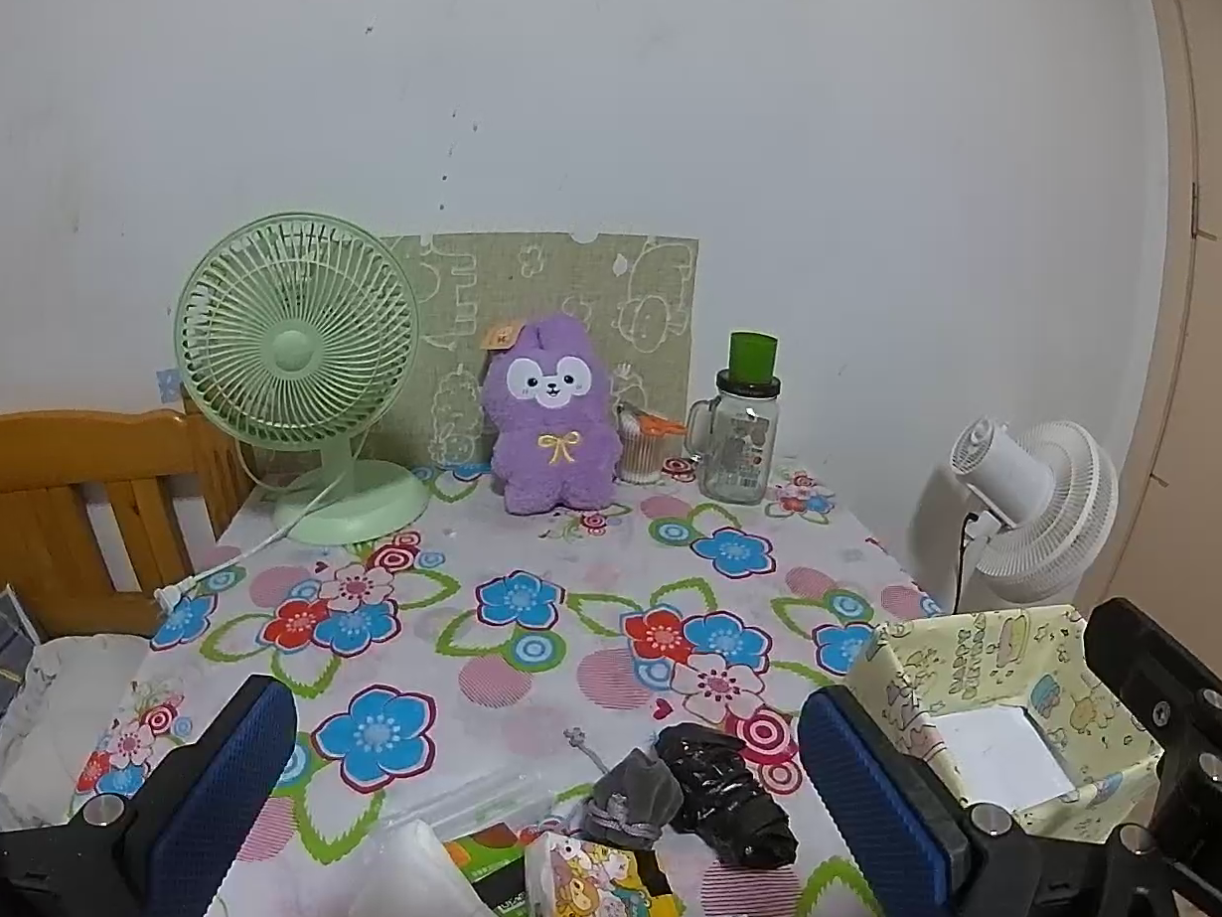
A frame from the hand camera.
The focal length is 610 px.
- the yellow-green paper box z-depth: 0.346 m.
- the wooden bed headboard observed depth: 0.676 m.
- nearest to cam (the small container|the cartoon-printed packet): The cartoon-printed packet.
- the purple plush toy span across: 0.128 m.
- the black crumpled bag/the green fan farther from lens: The green fan.
